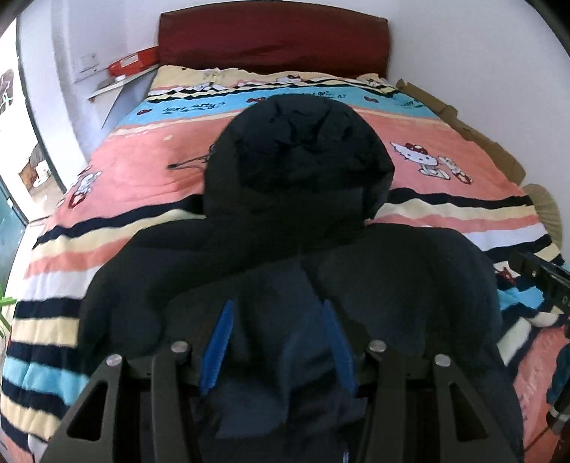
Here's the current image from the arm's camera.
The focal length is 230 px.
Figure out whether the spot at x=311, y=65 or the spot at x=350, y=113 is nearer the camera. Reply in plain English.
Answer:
Looks like the spot at x=350, y=113.
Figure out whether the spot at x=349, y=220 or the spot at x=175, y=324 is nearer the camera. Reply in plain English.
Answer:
Looks like the spot at x=175, y=324.
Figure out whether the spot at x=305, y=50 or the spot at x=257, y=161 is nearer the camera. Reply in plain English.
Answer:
Looks like the spot at x=257, y=161.
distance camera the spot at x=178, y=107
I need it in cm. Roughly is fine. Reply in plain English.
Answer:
80 centimeters.
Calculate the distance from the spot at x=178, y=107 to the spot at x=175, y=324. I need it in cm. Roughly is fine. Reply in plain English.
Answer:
Approximately 95 centimeters.
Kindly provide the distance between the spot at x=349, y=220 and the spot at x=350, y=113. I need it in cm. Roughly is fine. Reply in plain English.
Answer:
Best guess: 20 centimeters.
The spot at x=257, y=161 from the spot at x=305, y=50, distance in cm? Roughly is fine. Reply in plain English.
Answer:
About 123 centimeters.
